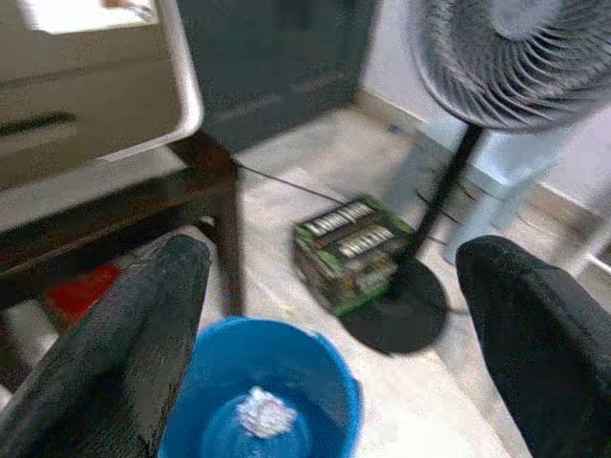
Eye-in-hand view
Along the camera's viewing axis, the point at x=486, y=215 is thirty-six inches out.
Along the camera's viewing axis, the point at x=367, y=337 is thirty-three inches out.
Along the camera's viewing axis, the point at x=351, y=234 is thirty-four inches out.
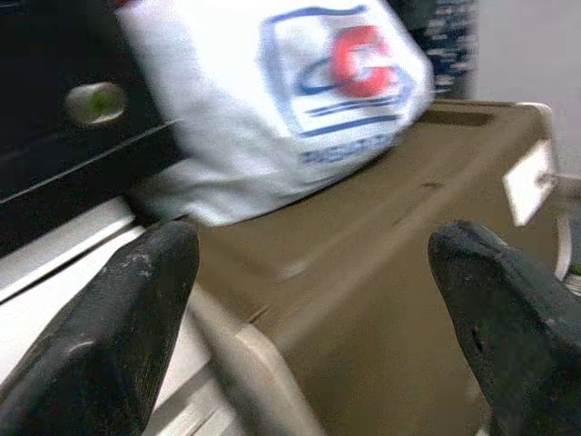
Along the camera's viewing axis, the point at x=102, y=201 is ten inches out.
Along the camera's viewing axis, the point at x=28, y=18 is eight inches out.
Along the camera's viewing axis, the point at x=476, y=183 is twelve inches out.
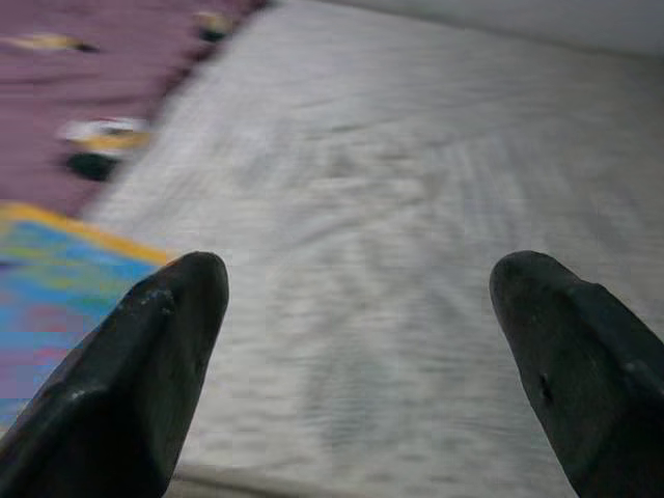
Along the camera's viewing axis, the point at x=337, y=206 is nineteen inches out.
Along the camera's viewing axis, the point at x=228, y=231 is seventeen inches out.
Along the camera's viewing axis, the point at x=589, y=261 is eighteen inches out.
